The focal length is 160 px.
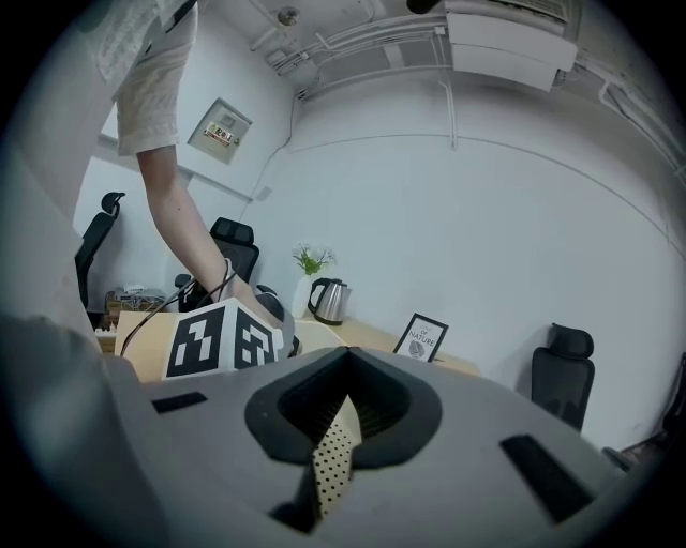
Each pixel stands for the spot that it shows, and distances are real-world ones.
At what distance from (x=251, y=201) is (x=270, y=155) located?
1.799ft

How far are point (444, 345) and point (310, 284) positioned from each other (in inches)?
29.20

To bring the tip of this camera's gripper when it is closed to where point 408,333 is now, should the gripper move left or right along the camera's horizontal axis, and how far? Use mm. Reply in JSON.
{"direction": "right", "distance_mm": 263}

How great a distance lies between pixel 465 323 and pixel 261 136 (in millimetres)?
2278

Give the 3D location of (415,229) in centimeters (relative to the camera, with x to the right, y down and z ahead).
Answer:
(39.0, -23.4, 84.6)

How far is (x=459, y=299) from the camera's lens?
716mm

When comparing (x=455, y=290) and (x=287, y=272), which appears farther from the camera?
(x=287, y=272)

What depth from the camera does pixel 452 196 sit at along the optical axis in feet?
2.495

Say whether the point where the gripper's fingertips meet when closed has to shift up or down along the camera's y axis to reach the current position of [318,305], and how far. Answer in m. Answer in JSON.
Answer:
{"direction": "down", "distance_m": 0.109}

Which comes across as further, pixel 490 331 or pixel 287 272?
pixel 287 272

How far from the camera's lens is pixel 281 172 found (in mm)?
1458

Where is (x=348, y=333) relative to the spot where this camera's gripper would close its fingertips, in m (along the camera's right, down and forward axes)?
(0.024, 0.229, 0.603)

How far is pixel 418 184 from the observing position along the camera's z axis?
852 mm

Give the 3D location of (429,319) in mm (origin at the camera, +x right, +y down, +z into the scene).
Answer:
(340, 195, 600)

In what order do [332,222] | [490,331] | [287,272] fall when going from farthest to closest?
[287,272], [332,222], [490,331]

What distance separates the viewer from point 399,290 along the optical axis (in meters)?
0.859

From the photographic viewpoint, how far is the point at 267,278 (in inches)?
53.42

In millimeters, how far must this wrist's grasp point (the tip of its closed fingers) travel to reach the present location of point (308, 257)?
566

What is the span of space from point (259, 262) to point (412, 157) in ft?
4.948

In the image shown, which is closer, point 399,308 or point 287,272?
point 399,308

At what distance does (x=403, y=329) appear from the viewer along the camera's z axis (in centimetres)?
82.2

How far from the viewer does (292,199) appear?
51.93 inches

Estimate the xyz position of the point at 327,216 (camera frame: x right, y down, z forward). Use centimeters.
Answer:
(-12.7, -39.3, 112.1)

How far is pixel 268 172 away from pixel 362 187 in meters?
1.110

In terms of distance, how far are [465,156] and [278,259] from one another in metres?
1.546

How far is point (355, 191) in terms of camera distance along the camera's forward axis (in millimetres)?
1040

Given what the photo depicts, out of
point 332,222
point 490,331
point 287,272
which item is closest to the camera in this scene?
point 490,331
